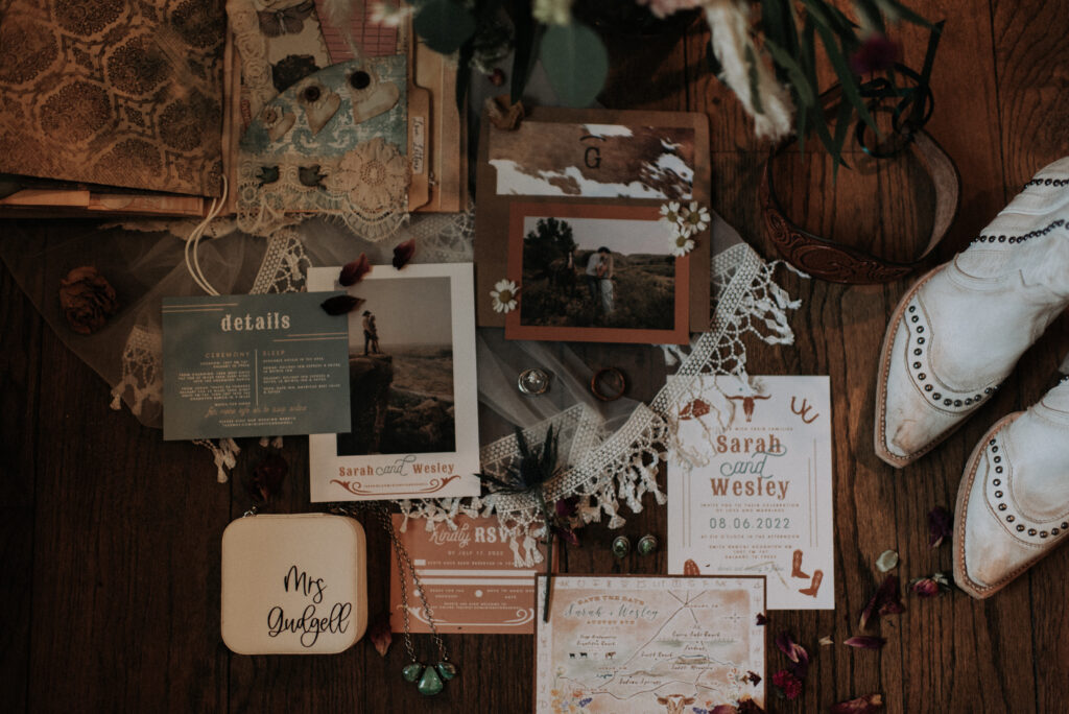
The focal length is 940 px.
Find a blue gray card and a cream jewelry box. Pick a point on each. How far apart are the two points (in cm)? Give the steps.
Blue gray card: at (254, 365), depth ≈ 70.4 cm
Cream jewelry box: at (293, 584), depth ≈ 68.2 cm
Difference across the image ≈ 16.2 cm
Depth difference = 70.4 − 68.2 = 2.2 cm
Total distance = √(difference across the image² + depth difference²) = √(16.2² + 2.2²) = 16.3 cm
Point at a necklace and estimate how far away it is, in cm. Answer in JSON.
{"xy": [406, 569], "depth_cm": 70.5}
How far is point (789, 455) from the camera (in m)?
0.71
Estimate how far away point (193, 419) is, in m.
0.70
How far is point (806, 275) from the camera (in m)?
0.72
